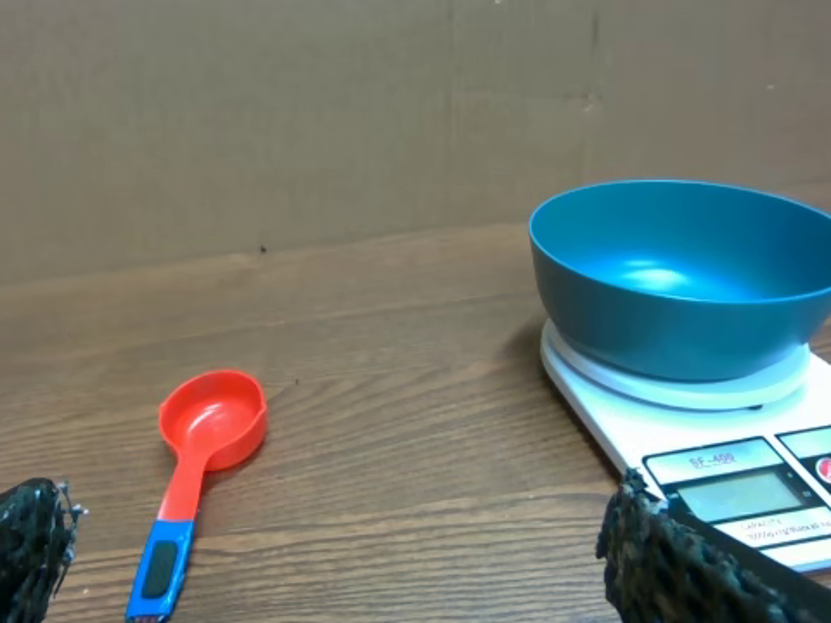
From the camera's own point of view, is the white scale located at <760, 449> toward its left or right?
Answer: Right.
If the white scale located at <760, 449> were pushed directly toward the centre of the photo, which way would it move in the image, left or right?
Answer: Left.
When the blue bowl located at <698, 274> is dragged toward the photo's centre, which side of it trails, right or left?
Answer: Right.
